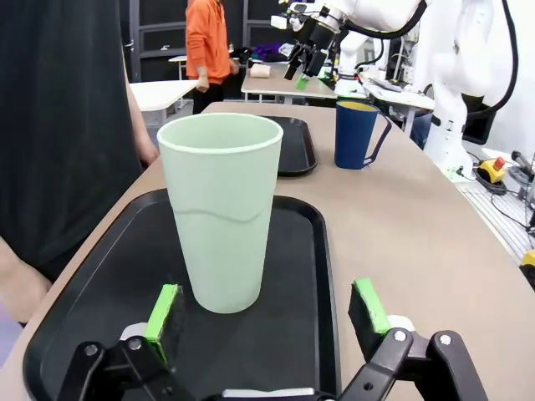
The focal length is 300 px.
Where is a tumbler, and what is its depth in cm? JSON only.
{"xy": [221, 209], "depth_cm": 19.1}
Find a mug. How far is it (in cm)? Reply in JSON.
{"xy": [359, 134], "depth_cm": 50.7}
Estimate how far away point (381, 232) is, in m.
0.382
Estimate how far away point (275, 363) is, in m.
0.219
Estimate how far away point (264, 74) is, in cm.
220.1
